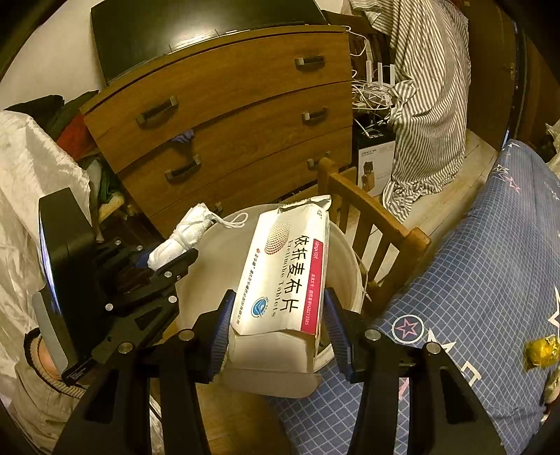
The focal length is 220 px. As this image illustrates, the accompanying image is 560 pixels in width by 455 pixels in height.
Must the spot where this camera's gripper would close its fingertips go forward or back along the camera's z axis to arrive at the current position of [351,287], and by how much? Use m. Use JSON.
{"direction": "forward", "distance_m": 0.114}

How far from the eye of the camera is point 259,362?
0.093m

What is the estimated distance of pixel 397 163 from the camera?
0.879 m

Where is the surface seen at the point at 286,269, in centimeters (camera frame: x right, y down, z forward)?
(0.4, 1.7, 11.8)

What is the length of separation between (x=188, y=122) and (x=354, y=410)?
24.43 inches

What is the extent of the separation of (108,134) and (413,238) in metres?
0.632

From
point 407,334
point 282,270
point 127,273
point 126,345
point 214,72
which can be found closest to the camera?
point 126,345

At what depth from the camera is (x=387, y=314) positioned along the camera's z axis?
0.234 metres

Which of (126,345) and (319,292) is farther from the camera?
(319,292)

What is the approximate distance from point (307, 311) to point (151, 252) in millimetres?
165

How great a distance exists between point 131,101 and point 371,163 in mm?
901

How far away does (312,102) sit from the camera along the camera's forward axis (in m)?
0.564

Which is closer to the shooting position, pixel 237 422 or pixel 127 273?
pixel 127 273

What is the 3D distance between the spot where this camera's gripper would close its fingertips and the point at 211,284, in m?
0.236

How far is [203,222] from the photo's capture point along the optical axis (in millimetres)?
211

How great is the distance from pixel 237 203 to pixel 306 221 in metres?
0.592

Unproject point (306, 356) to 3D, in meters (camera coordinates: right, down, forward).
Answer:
(0.013, 0.056, 0.092)

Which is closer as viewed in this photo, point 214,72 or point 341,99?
point 214,72

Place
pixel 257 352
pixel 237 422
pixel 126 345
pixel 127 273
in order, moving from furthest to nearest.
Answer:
pixel 237 422
pixel 127 273
pixel 257 352
pixel 126 345

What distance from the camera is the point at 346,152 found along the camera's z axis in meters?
0.779

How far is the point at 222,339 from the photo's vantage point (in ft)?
0.279

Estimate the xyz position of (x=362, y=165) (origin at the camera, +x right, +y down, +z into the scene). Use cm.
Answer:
(35.9, -31.8, 84.2)

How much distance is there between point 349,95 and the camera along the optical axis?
23.41 inches

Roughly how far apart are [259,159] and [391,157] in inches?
24.94

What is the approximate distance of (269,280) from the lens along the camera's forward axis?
0.120 metres

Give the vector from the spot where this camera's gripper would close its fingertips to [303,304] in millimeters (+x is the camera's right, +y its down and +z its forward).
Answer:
(10, -5, -28)

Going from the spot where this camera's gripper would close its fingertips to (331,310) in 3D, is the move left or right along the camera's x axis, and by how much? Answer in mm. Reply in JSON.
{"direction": "right", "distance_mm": 24}
